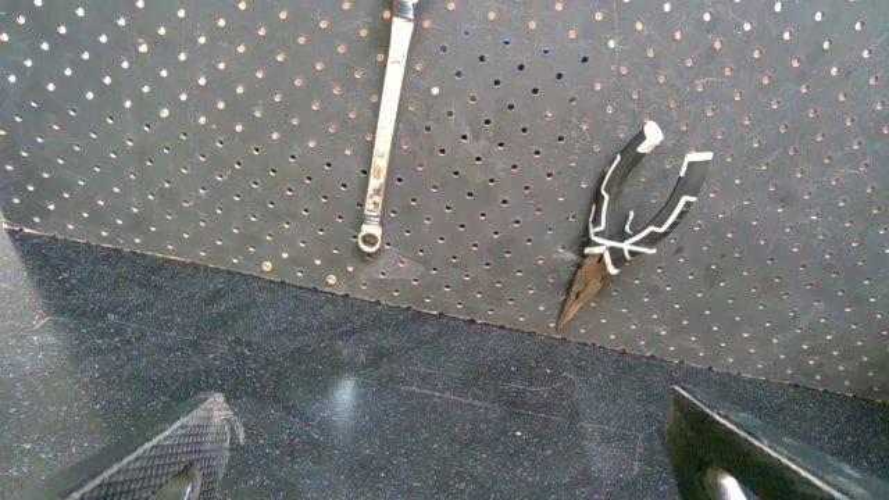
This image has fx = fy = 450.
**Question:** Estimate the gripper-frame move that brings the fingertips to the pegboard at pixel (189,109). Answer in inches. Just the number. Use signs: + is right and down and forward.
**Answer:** -7.4, -0.9, 9.6

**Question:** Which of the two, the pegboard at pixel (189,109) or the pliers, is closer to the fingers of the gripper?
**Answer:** pliers

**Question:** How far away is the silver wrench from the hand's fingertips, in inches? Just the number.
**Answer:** 9.8

